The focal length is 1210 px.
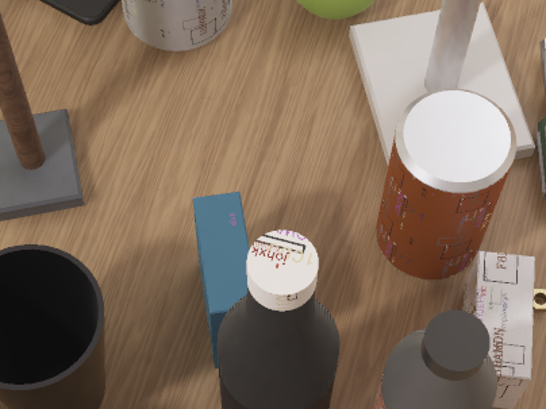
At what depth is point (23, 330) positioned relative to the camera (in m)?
0.699

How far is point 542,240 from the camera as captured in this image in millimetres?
769

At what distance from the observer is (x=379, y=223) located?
0.748 meters

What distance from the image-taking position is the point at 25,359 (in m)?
0.721

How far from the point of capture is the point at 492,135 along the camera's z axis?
2.173 ft

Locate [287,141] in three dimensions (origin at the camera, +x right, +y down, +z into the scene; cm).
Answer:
(0.9, -4.2, 80.1)

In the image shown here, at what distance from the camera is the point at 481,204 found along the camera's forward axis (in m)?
0.671

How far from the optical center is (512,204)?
0.781 m

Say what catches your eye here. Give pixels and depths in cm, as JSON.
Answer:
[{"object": "bottle", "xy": [277, 359], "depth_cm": 55.2}, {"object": "box", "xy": [504, 317], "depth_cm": 68.6}]

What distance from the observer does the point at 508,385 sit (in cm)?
68.2
